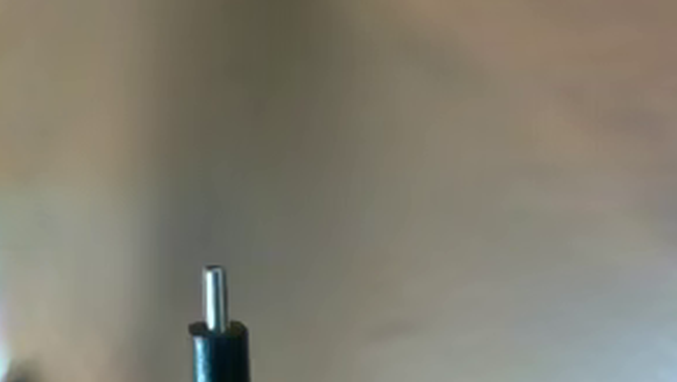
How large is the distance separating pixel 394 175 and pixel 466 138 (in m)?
0.029

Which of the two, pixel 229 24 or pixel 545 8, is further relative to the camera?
pixel 229 24

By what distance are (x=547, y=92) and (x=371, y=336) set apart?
0.091 m

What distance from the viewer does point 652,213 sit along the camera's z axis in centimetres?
16.9

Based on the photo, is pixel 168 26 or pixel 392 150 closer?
pixel 392 150

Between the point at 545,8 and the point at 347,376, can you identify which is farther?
the point at 347,376

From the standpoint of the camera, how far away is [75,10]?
1.624 ft

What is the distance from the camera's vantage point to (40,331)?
1.762 feet

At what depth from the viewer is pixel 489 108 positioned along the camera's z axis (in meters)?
0.205

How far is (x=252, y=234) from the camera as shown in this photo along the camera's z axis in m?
0.297

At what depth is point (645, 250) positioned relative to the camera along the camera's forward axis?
170mm

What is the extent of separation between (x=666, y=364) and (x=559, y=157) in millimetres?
51

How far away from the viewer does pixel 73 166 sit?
1.599 ft

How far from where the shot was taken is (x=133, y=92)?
405 mm

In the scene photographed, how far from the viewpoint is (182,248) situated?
34.7 cm

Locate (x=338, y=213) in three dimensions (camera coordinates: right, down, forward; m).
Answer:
(-0.001, 0.007, 0.253)

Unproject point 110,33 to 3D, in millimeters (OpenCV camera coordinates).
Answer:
(-136, -94, 437)

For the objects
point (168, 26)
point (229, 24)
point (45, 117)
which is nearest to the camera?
point (229, 24)

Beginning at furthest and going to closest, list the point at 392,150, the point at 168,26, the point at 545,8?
the point at 168,26 → the point at 392,150 → the point at 545,8

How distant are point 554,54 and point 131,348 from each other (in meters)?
0.285

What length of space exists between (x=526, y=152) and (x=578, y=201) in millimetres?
19

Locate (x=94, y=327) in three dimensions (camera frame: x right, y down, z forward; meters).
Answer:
(-0.149, 0.083, 0.441)

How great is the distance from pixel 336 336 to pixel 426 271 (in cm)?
4.8
